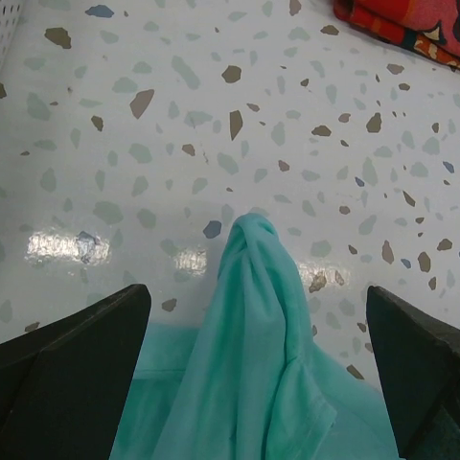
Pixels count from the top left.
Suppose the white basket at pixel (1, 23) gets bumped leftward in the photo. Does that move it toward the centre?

no

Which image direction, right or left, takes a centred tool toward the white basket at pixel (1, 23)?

left

